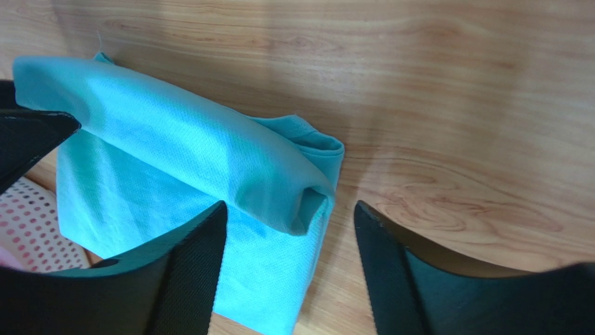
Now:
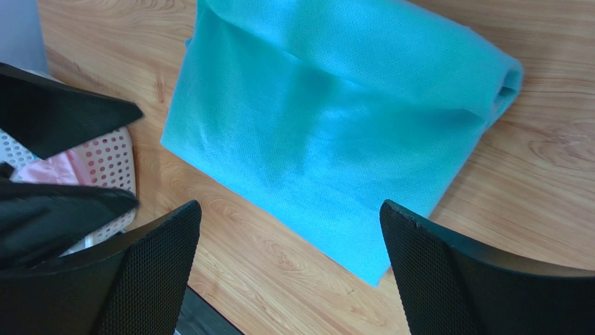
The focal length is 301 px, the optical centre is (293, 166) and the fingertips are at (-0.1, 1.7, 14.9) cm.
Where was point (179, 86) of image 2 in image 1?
[60, 182]
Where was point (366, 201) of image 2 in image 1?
[245, 282]
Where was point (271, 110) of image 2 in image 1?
[147, 201]
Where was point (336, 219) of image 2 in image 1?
[227, 299]
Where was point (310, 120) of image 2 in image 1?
[181, 208]
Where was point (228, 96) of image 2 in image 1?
[105, 189]
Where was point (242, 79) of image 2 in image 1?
[114, 171]
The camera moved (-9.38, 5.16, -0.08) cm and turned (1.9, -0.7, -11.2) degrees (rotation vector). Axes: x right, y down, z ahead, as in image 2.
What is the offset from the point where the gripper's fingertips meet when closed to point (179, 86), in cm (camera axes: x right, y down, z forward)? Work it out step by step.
Same point in image 1: (60, 182)
Lens distortion: small
With the camera's turn undone = (60, 182) rotated by (-1.9, 0.7, 11.2) degrees = (66, 147)
Parallax in x = 66 - 179 = -113 px
Pixels from centre = 66 - 293 = -227 px
Depth = (focal length × move right - pixels from centre × move ahead) / parallax = (301 × (-9.38) - (-227) × (-0.08)) / (-113) = (-2823.38 - 18.16) / (-113) = -2841.54 / (-113) = 25.1 cm
Right of the camera ≈ -9.6 cm
Down from the camera ≈ -6.8 cm
Offset = (right, down, depth) - fingertips = (-9.6, -6.8, 25.1) - (-0.1, 1.7, 14.9) = (-9.5, -8.5, 10.2) cm
Between the fingers? no
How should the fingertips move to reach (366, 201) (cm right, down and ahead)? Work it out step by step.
Same point in image 1: (245, 282)
Lens distortion: small
With the camera's turn undone = (245, 282) rotated by (-1.9, 0.7, 11.2) degrees = (225, 282)
Parallax in x = 225 - 366 = -141 px
Pixels from centre = 225 - 293 = -68 px
Depth = (focal length × move right - pixels from centre × move ahead) / parallax = (301 × (-9.38) - (-68) × (-0.08)) / (-141) = (-2823.38 - 5.44) / (-141) = -2828.82 / (-141) = 20.1 cm
Right of the camera = (x - centre x) × depth / focal length = (366 - 293) × 20.1 / 301 = 4.9 cm
Down from the camera = (y - centre y) × depth / focal length = (201 - 166) × 20.1 / 301 = 2.3 cm
Offset = (right, down, depth) - fingertips = (4.9, 2.3, 20.1) - (-0.1, 1.7, 14.9) = (5.0, 0.6, 5.2) cm
Between the fingers? no
